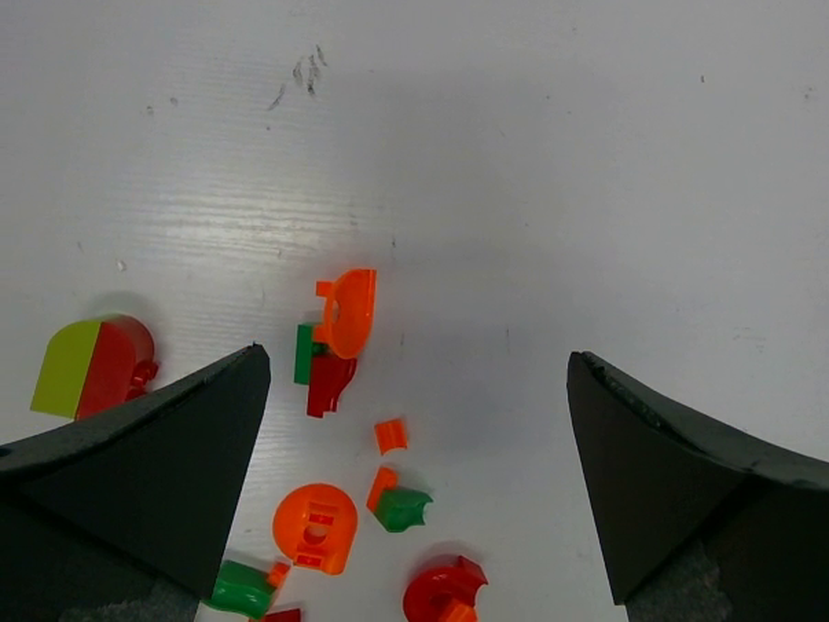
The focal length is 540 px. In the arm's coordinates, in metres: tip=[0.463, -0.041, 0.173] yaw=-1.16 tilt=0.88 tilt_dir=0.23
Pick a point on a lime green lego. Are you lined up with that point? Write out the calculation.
Lime green lego: pixel (65, 361)
Where the gripper would land if it went straight down: (370, 320)
Gap right in the image ≈ -0.143 m
Gap up in the image ≈ -0.016 m
Image right, in the arm's axes = (cos(yaw), sin(yaw)) = (cos(-1.16), sin(-1.16)) = (0.399, -0.917)
Image up, in the arm's axes = (-sin(yaw), cos(yaw)) = (0.917, 0.399)
Move = gap right × image right + gap up × image up = -0.143 × (0.399, -0.917) + (-0.016) × (0.917, 0.399) = (-0.072, 0.125) m
Goal = tip + move = (0.463, -0.041) + (-0.072, 0.125) = (0.391, 0.084) m
Length of the move = √((-0.072)² + 0.125²) = 0.144 m
Lined up (within 0.02 m)? 0.144 ≥ 0.02, so no
